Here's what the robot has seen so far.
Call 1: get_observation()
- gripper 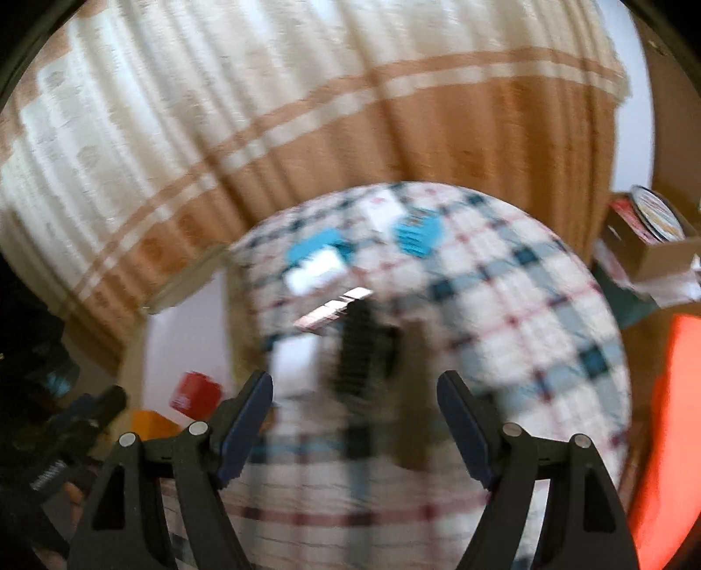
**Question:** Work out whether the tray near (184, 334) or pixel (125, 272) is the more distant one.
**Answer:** Pixel (125, 272).

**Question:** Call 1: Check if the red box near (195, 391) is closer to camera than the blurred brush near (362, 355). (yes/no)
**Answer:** No.

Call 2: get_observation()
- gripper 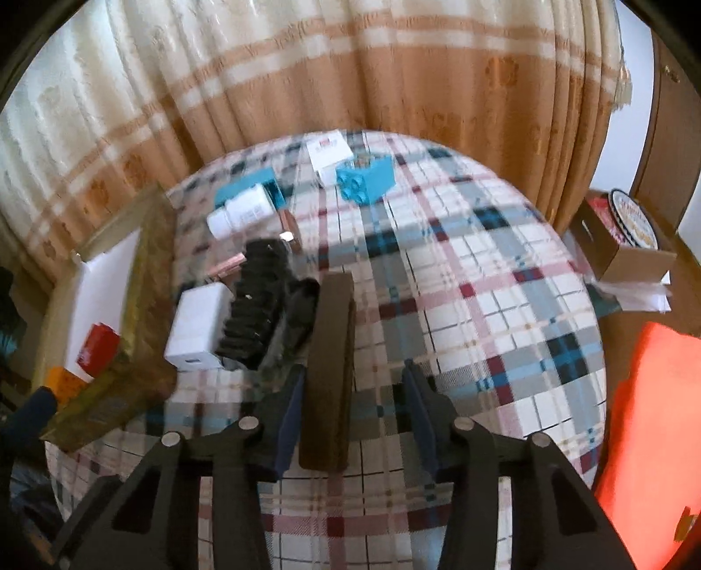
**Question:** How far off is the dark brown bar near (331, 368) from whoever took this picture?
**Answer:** 11 cm.

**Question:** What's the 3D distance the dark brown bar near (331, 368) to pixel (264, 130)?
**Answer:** 43 cm.

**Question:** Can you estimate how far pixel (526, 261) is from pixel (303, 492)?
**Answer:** 18 cm.

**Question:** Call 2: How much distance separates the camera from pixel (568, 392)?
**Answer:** 9 cm.

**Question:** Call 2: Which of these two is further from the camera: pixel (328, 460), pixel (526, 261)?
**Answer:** Pixel (526, 261).

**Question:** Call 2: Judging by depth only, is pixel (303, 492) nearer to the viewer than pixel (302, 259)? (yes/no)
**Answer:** Yes.

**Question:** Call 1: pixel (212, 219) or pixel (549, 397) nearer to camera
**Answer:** Pixel (549, 397).

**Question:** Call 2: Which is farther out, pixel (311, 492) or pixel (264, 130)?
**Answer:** Pixel (264, 130).

